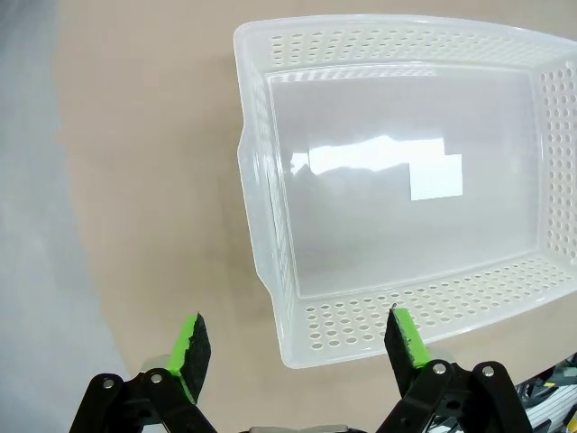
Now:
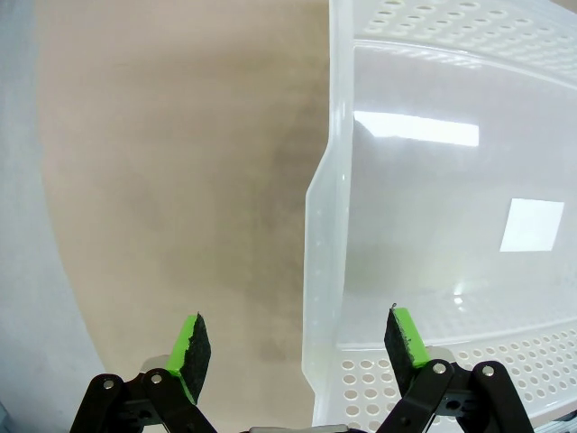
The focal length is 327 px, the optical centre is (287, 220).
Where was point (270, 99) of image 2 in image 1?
[224, 122]
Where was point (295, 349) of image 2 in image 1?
[271, 306]
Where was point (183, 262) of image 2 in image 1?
[179, 244]
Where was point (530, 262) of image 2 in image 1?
[445, 207]
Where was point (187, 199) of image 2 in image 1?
[178, 197]
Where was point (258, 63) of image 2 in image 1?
[213, 101]
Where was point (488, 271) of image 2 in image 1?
[408, 219]
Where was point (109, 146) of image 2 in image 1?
[121, 168]
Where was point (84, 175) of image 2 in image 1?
[103, 191]
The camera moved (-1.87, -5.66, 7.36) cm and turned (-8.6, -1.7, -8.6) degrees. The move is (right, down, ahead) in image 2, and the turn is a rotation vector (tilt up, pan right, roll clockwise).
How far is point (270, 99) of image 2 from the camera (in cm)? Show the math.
In image 1: (224, 122)
Lens distortion: too large to triangulate
Estimated depth ≈ 15.1 cm
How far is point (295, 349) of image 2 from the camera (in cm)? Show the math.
In image 1: (271, 306)
Lens distortion: too large to triangulate
Estimated depth ≈ 20.6 cm
